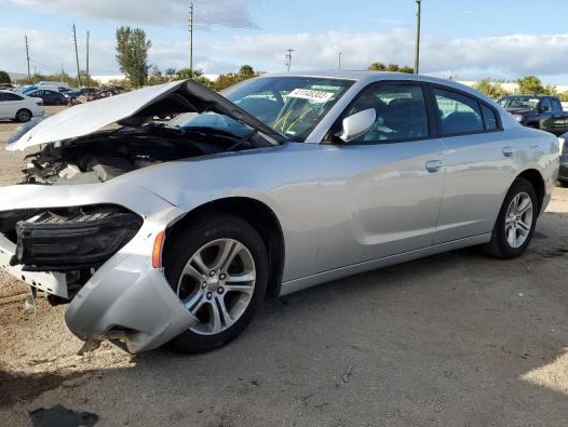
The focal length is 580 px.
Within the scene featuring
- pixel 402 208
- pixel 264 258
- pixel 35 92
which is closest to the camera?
pixel 264 258

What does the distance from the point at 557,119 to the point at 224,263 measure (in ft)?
54.4

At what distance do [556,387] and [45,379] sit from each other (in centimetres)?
271

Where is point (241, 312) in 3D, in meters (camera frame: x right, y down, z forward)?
(-0.25, 0.59, 3.42)

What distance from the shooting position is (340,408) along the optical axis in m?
2.84

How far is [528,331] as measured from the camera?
3.89 metres

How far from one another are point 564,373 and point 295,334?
1557mm

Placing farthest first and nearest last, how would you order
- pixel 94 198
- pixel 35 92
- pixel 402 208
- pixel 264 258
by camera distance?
pixel 35 92 > pixel 402 208 > pixel 264 258 > pixel 94 198

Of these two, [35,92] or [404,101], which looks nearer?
[404,101]

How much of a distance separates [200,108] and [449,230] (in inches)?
94.9

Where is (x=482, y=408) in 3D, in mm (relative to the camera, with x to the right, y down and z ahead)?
(986, 968, 2903)

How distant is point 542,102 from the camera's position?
60.9 ft

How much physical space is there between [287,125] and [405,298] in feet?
5.17

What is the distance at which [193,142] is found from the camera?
3627 millimetres

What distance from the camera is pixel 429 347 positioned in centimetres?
356

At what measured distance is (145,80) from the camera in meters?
77.0

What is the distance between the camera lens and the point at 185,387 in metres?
2.95

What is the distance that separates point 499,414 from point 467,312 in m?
1.35

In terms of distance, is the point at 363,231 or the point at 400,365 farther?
the point at 363,231

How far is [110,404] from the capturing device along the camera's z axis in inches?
109

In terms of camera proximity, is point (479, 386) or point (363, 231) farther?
point (363, 231)

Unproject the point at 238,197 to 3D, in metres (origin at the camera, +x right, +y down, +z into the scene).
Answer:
(-0.26, -0.09, 3.23)

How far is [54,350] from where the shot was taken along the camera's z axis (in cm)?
327
